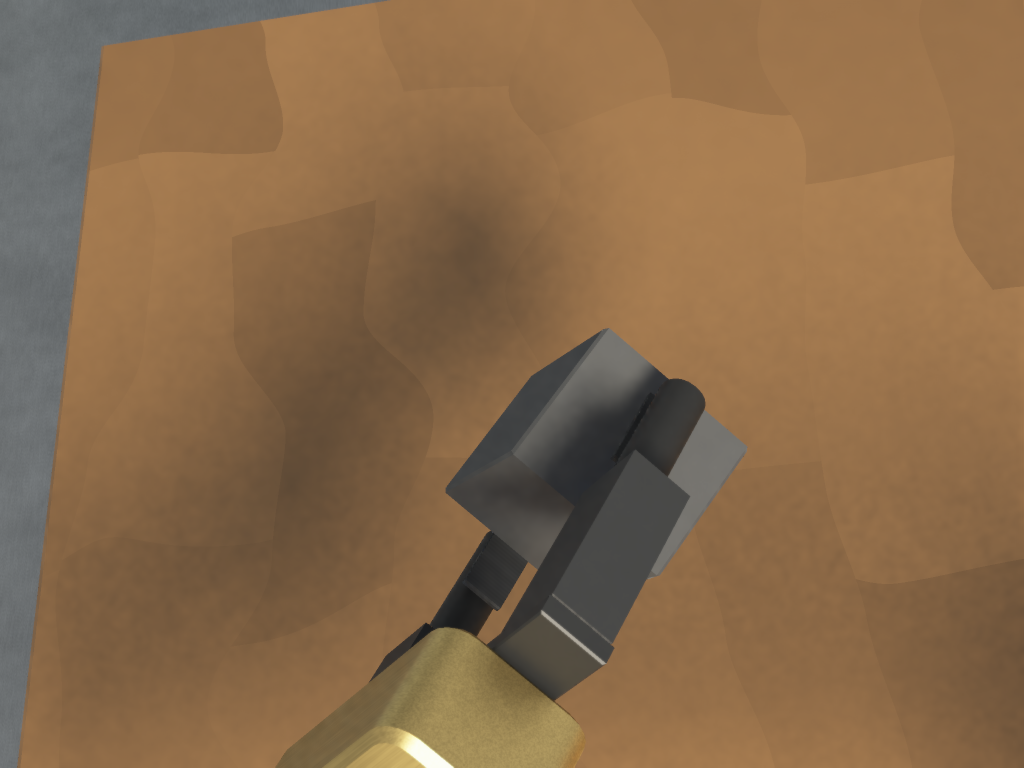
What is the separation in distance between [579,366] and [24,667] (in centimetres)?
107.2

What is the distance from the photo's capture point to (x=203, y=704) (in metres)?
0.721

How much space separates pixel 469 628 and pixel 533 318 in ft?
0.836

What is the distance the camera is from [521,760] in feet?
1.480

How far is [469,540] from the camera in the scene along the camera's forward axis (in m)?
0.745

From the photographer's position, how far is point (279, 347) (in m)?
0.817

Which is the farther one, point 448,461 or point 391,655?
point 448,461

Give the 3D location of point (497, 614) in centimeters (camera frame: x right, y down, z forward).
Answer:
(-0.5, 7.9, 72.4)

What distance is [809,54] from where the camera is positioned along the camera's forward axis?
2.854ft

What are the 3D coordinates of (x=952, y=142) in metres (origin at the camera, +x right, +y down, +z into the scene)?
(0.172, -0.094, 0.826)

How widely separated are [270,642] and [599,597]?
291 millimetres

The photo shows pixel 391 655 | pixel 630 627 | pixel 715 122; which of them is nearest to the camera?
pixel 391 655

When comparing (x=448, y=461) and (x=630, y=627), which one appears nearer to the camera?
(x=630, y=627)

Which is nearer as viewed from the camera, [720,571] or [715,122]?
[720,571]

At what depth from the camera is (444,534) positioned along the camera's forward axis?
74.9cm

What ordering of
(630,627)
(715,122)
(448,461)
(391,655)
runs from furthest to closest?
(715,122)
(448,461)
(630,627)
(391,655)

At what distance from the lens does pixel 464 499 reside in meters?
0.579

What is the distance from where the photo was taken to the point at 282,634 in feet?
2.407

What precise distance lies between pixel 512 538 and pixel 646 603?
0.148 m

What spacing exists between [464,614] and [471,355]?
24.1 centimetres

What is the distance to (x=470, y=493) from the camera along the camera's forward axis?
22.52 inches

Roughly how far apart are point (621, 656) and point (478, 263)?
191 mm

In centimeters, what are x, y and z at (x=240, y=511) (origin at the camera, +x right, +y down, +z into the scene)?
(-9.9, 4.6, 77.0)
